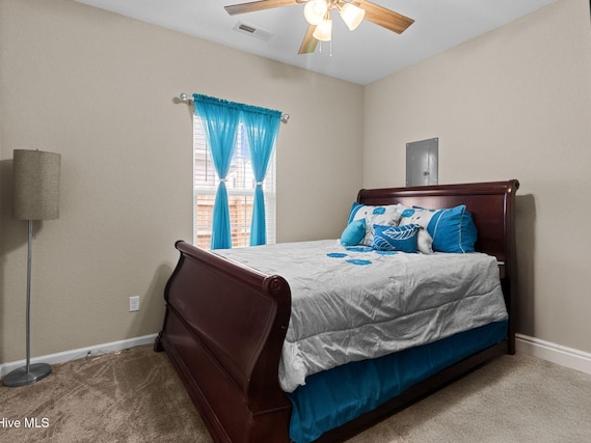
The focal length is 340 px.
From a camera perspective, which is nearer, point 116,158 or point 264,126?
point 116,158

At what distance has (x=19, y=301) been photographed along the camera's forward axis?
2.33m

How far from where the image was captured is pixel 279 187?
360 cm

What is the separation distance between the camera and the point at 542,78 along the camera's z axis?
8.77ft

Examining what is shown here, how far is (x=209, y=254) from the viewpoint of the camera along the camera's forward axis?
6.54ft

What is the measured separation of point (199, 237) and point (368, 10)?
7.37 feet

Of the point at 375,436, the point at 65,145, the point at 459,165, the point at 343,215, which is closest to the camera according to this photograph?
the point at 375,436

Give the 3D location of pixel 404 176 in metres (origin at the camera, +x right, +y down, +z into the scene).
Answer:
(1.22, -0.50, 3.78)

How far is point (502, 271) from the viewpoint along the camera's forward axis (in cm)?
262

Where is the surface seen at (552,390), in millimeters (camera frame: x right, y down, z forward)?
(1619, 1070, 2164)

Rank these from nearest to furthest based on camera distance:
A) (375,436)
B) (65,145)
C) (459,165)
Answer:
(375,436), (65,145), (459,165)

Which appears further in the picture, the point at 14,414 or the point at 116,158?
the point at 116,158

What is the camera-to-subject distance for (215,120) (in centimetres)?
308

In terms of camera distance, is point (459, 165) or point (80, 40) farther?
point (459, 165)

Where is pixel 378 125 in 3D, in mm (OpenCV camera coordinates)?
(1003, -1171, 4091)

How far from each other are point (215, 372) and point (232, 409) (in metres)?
0.24

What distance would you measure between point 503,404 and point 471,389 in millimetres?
187

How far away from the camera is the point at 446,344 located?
6.95ft

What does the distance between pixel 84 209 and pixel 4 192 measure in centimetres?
48

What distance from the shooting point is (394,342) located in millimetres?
1795

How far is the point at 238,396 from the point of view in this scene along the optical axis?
1.43 meters

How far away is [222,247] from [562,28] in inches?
126

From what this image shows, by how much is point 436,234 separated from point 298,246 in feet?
3.80
